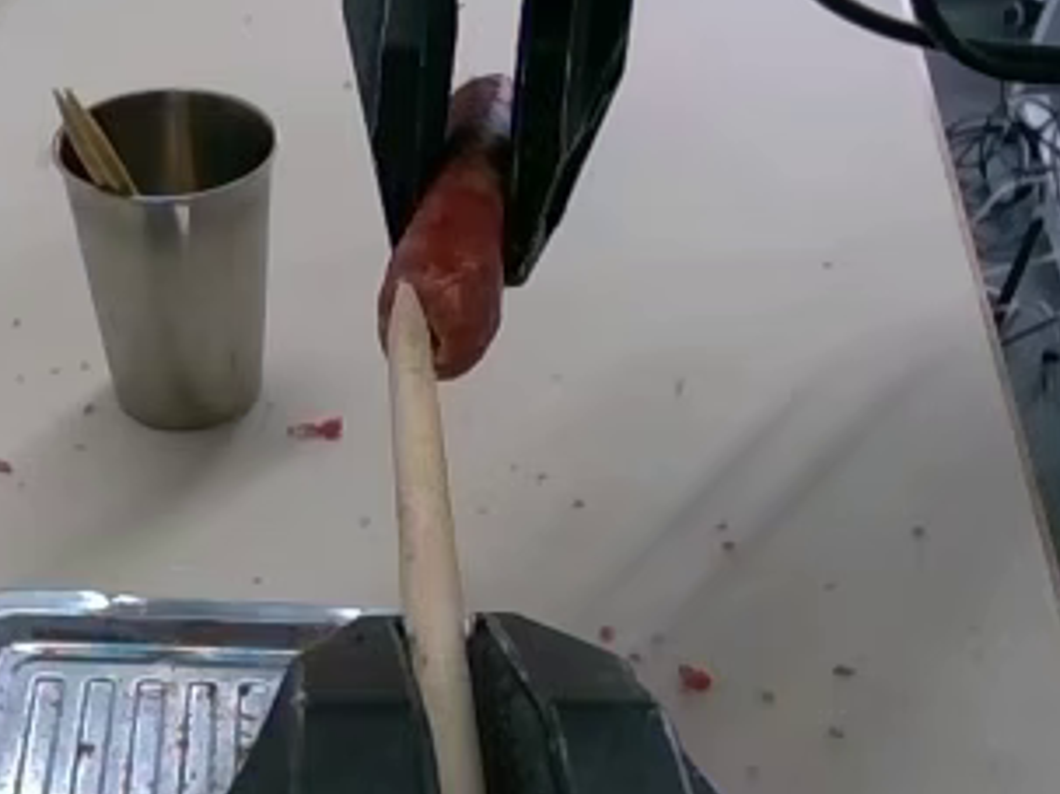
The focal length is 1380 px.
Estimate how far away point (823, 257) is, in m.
0.47
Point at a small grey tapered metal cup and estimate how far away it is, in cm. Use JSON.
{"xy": [176, 253], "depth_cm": 36.1}
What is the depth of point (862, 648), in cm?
33.7
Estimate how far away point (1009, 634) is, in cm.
33.8
